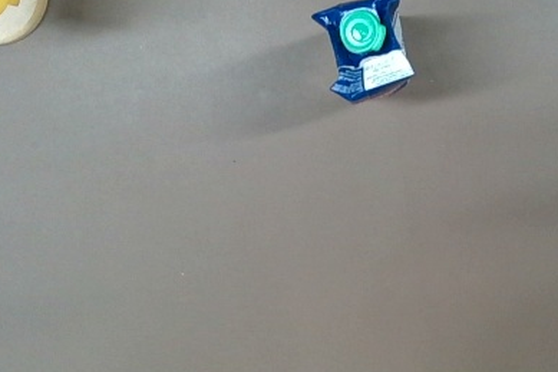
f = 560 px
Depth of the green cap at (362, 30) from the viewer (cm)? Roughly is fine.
Somewhere near 42 cm.
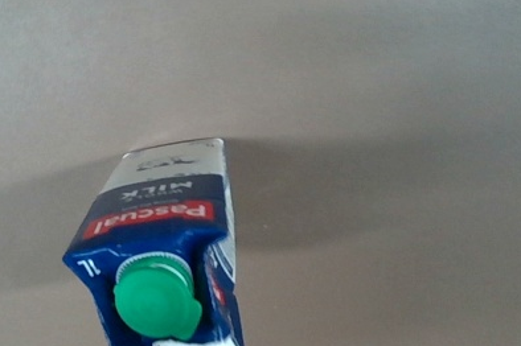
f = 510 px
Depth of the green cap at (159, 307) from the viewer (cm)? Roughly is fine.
Somewhere near 20 cm.
